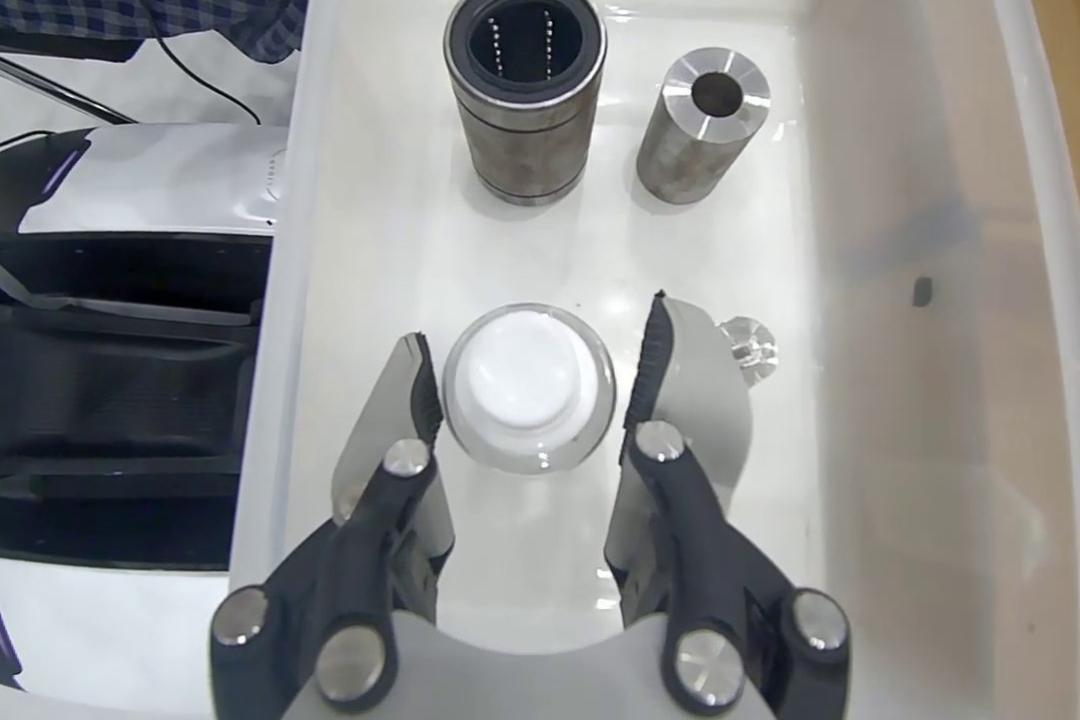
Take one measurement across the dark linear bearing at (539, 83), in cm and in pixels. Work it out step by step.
Actual size ≈ 4.7 cm
Edge pixels: (457, 105), (602, 67)
Size in the image = √((602 - 457)² + (105 - 67)²) = 150 px
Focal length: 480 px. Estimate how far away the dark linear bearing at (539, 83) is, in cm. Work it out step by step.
Distance from the camera = focal length × actual size / size in the image = 480 × 4.7 / 150 = 15.0 cm
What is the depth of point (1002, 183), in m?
0.120
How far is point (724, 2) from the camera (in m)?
0.221
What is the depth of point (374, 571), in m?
0.068
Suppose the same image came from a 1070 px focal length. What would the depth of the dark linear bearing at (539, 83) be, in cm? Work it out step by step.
Distance from the camera = focal length × actual size / size in the image = 1070 × 4.7 / 150 = 33.5 cm
